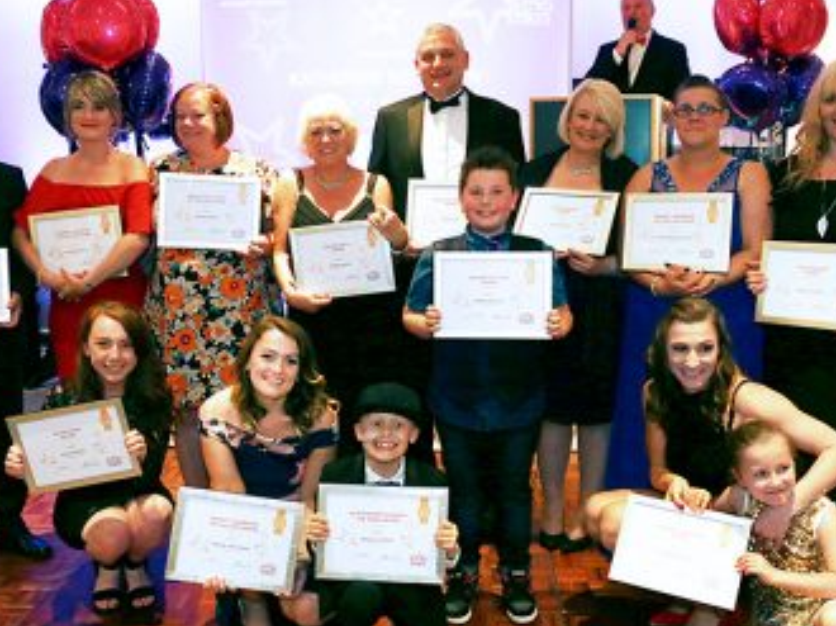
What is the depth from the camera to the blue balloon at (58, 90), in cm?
466.0
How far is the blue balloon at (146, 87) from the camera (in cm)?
469.9
